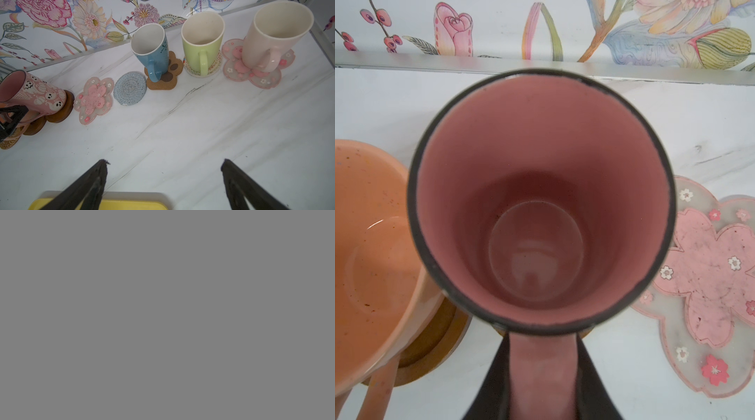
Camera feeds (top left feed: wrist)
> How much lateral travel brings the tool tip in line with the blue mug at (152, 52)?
1.9 cm to the left.
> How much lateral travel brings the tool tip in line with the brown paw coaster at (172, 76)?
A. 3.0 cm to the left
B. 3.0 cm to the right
B. 3.0 cm to the right
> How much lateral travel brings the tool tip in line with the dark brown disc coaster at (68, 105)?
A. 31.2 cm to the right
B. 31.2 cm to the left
B. 31.2 cm to the left
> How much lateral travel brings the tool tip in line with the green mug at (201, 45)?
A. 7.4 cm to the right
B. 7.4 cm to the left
A. 7.4 cm to the right
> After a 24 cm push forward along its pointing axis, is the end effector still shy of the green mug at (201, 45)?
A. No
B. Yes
A. No
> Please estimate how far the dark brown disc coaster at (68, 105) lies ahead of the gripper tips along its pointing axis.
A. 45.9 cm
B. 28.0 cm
B. 28.0 cm
